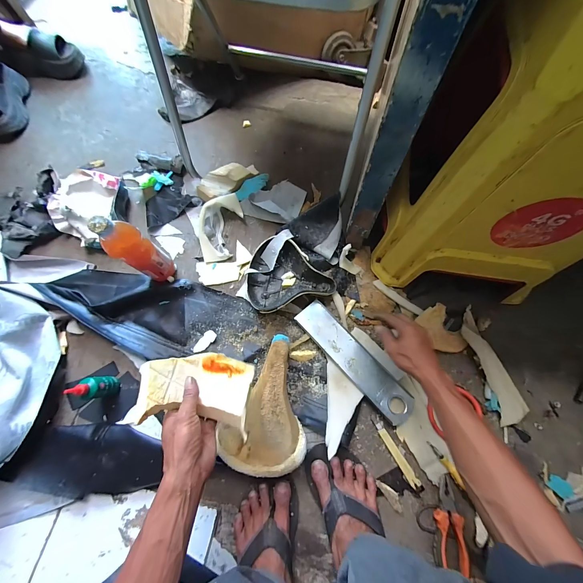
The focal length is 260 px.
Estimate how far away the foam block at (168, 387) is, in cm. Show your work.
Opposite edges: (119, 422), (245, 441)
Real size ≈ 19.6 cm
Size in pixels = √((245 - 119)² + (441 - 422)²) = 127 px
Distance from the camera = focal length · real size / size in pixels = 260 · 19.6 / 127 = 40.1 cm
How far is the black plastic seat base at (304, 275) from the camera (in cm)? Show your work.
Opposite edges: (246, 283), (335, 283)
Real size ≈ 21.3 cm
Size in pixels = 335 - 246 = 89 px
Distance from the camera = focal length · real size / size in pixels = 260 · 21.3 / 89 = 62.2 cm
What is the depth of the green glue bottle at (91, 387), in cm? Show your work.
Opposite edges: (63, 392), (120, 383)
Real size ≈ 11.7 cm
Size in pixels = √((120 - 63)² + (392 - 383)²) = 58 px
Distance from the camera = focal length · real size / size in pixels = 260 · 11.7 / 58 = 52.4 cm
